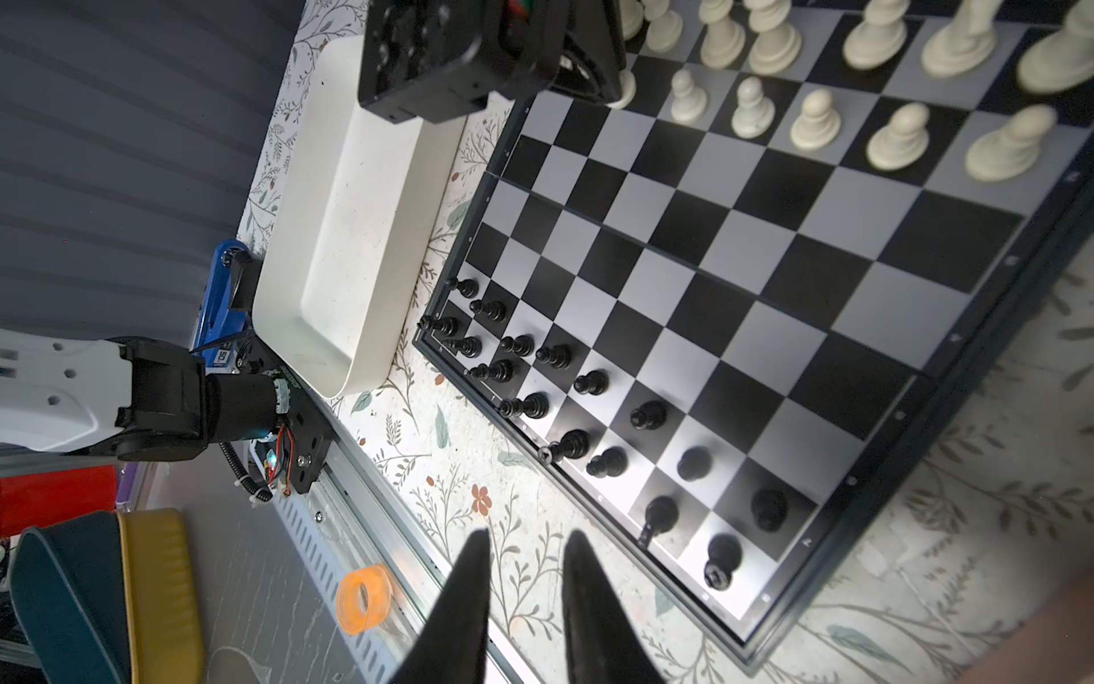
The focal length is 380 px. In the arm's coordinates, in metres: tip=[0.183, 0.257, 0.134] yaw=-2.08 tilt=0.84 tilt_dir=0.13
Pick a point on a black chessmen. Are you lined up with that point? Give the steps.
Black chessmen: at (590, 383)
Going straight down, the gripper lands at: (647, 481)
Offset right in the picture ≈ -0.019 m
Offset up in the picture ≈ 0.043 m
Picture right, in the arm's axes = (cos(yaw), sin(yaw)) = (cos(-2.08), sin(-2.08)) = (-0.487, -0.873)
Picture up, in the arm's axes = (-sin(yaw), cos(yaw)) = (0.873, -0.487)
Move = offset right × picture right + offset up × picture up = -0.019 × (-0.487, -0.873) + 0.043 × (0.873, -0.487) = (0.047, -0.004) m
Goal = tip + move = (0.183, 0.257) + (0.047, -0.004) = (0.230, 0.253) m
Distance to move = √(0.047² + (-0.004)²) = 0.047 m
Lined up (within 0.02 m)? 0.047 ≥ 0.02, so no
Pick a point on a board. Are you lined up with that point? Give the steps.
Board: at (792, 293)
Going straight down, the gripper lands at: (647, 481)
Offset right in the picture ≈ 0.065 m
Offset up in the picture ≈ 0.075 m
Picture right, in the arm's axes = (cos(yaw), sin(yaw)) = (cos(-2.08), sin(-2.08)) = (-0.487, -0.873)
Picture up, in the arm's axes = (-sin(yaw), cos(yaw)) = (0.873, -0.487)
Move = offset right × picture right + offset up × picture up = 0.065 × (-0.487, -0.873) + 0.075 × (0.873, -0.487) = (0.034, -0.093) m
Goal = tip + move = (0.183, 0.257) + (0.034, -0.093) = (0.217, 0.164) m
Distance to move = √(0.034² + (-0.093)²) = 0.099 m
Lined up (within 0.02 m)? 0.099 ≥ 0.02, so no
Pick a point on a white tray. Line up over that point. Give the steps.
White tray: at (370, 169)
Going straight down, the gripper lands at: (647, 481)
Offset right in the picture ≈ -0.250 m
Offset up in the picture ≈ 0.240 m
Picture right, in the arm's axes = (cos(yaw), sin(yaw)) = (cos(-2.08), sin(-2.08)) = (-0.487, -0.873)
Picture up, in the arm's axes = (-sin(yaw), cos(yaw)) = (0.873, -0.487)
Move = offset right × picture right + offset up × picture up = -0.250 × (-0.487, -0.873) + 0.240 × (0.873, -0.487) = (0.331, 0.101) m
Goal = tip + move = (0.183, 0.257) + (0.331, 0.101) = (0.514, 0.358) m
Distance to move = √(0.331² + 0.101²) = 0.346 m
Lined up before moving (within 0.02 m)? 0.346 ≥ 0.02, so no
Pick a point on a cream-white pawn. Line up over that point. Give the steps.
Cream-white pawn: at (898, 143)
Going straight down, the gripper lands at: (647, 481)
Offset right in the picture ≈ 0.100 m
Offset up in the picture ≈ 0.119 m
Picture right, in the arm's axes = (cos(yaw), sin(yaw)) = (cos(-2.08), sin(-2.08)) = (-0.487, -0.873)
Picture up, in the arm's axes = (-sin(yaw), cos(yaw)) = (0.873, -0.487)
Move = offset right × picture right + offset up × picture up = 0.100 × (-0.487, -0.873) + 0.119 × (0.873, -0.487) = (0.055, -0.145) m
Goal = tip + move = (0.183, 0.257) + (0.055, -0.145) = (0.238, 0.112) m
Distance to move = √(0.055² + (-0.145)²) = 0.155 m
Lined up before moving (within 0.02 m)? 0.155 ≥ 0.02, so no
